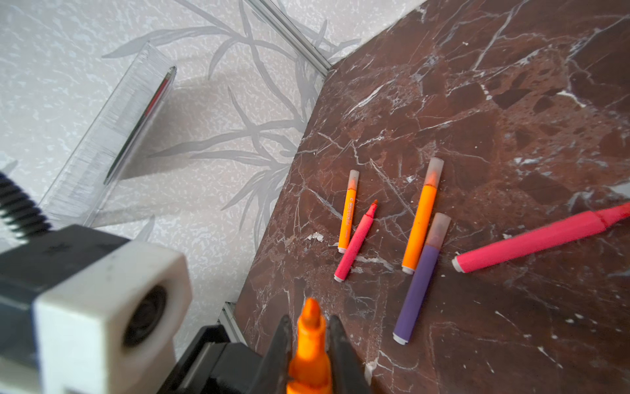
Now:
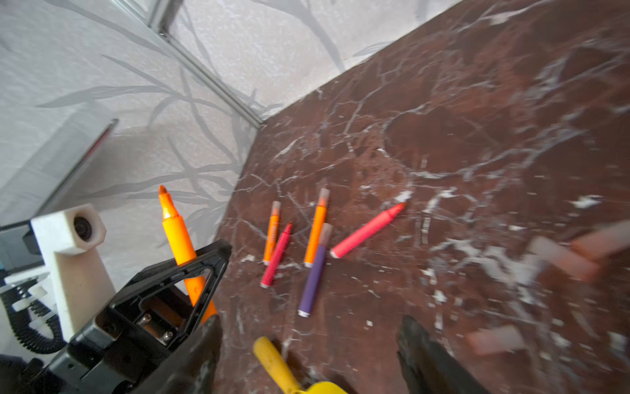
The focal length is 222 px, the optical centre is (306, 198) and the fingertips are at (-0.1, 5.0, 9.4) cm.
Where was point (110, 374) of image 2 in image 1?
out of view
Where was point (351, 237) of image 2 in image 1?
[494, 244]
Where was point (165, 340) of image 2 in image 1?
out of view
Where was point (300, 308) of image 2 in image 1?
[395, 330]
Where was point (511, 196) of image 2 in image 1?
out of view
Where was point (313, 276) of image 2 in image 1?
[417, 289]
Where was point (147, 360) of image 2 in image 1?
out of view
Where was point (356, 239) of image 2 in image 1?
[505, 249]
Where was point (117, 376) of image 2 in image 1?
out of view
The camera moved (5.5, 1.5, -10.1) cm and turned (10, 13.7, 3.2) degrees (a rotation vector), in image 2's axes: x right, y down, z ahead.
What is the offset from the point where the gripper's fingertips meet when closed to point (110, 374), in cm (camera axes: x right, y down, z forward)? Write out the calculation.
Same point in image 1: out of view, so can't triangulate
Depth ~ 14.5 cm
Right of the camera ~ -12.9 cm
Down from the camera ~ 10.8 cm
Offset = (right, down, depth) - fingertips = (-12.9, 10.8, 14.5) - (-0.1, 5.0, 9.4) = (-12.8, 5.8, 5.1) cm
Would closing now pinch that exact spot? no
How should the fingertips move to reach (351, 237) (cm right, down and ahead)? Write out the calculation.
Same point in image 1: (494, 244)
Lens distortion: small
Corrected for the turn = (494, 244) rotated by (-10, -13.7, -3.2) degrees = (426, 268)
Shift in x = 426 - 351 = 75 px
Pixels from centre = 426 - 306 = 120 px
Depth = (focal length * move right - pixels from centre * move ahead) / shift = (222 * 5.5 - 120 * (-10.1)) / 75 = (1221 - (-1212)) / 75 = 2433 / 75 = 32.4 cm
Right of the camera ~ 6.5 cm
Down from the camera ~ 5.3 cm
Offset = (right, down, depth) - fingertips = (6.5, 5.3, 32.4) - (-0.1, 5.0, 9.4) = (6.6, 0.3, 23.0) cm
Would closing now pinch that exact spot? no
